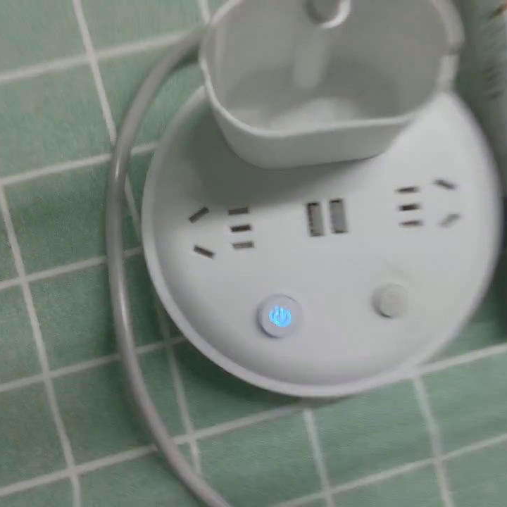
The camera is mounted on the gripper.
width of the blue-lit power button seen at (279,308) in scene (centimeters) ... 1.7
depth of the plain round button seen at (391,300) (centimeters) ... 24.6
